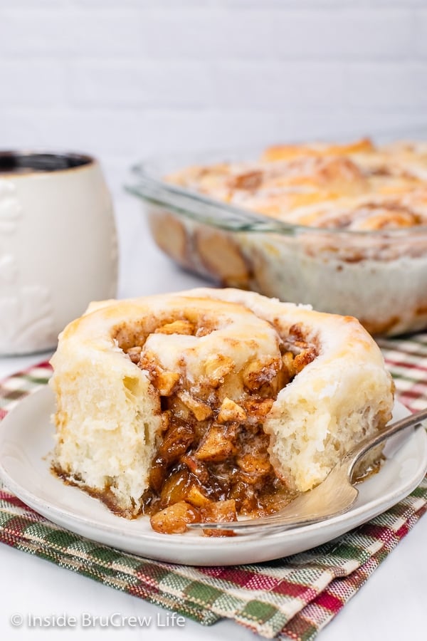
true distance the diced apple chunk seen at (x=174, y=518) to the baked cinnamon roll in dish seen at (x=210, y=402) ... 0.044m.
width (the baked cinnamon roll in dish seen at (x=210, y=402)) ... 0.107m.
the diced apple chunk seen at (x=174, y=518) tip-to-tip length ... 0.014m.
